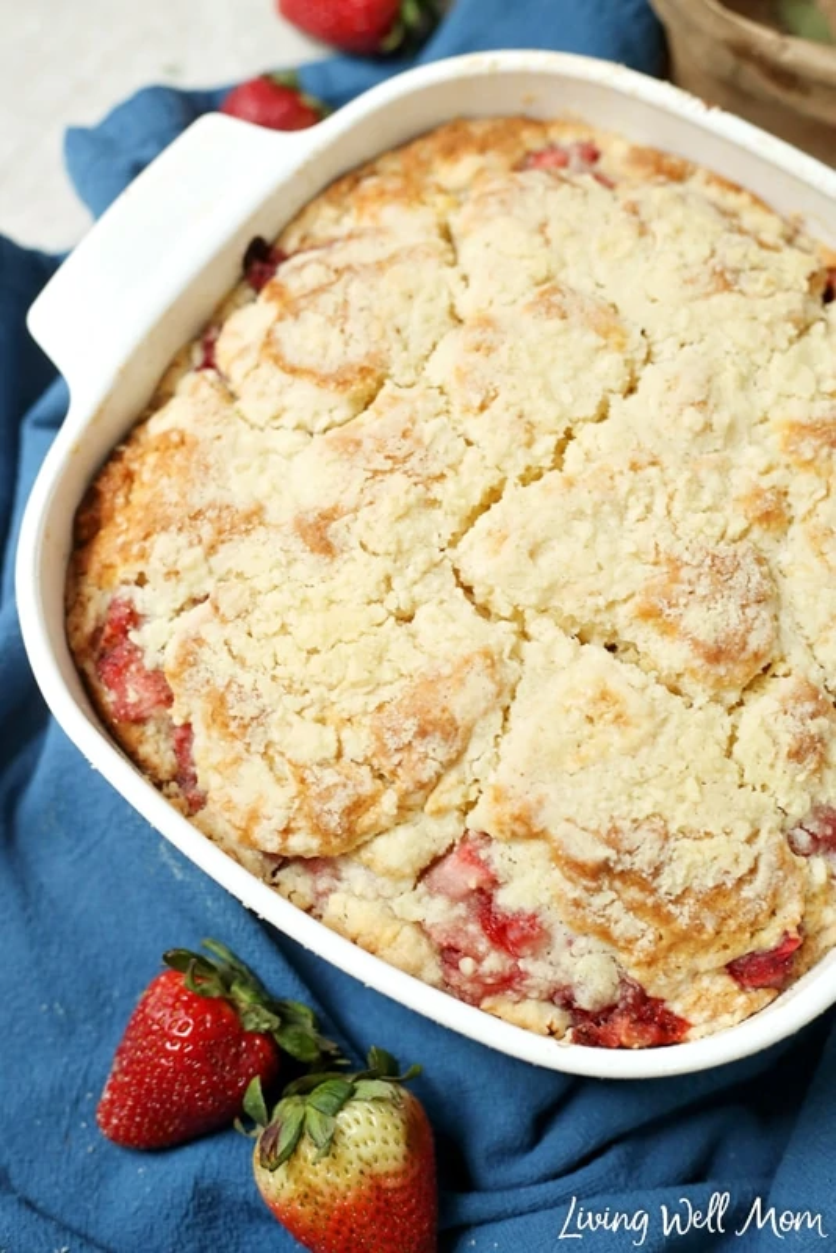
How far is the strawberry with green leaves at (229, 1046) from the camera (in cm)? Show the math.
Endpoints: (101, 1132), (307, 1007)
Real span ≈ 5.2 cm
Span in the image = sqrt((307 - 101)^2 + (1132 - 1007)^2) = 241 px
Focal length ≈ 2420 px
Distance = focal length * real span / span in the image = 2420 * 5.2 / 241 = 52.2 cm
